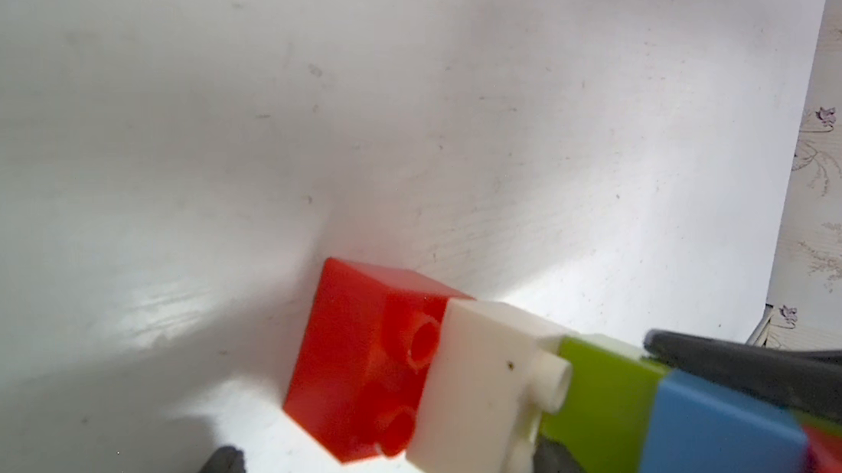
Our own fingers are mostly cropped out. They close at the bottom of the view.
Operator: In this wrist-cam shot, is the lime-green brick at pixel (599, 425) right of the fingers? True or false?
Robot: true
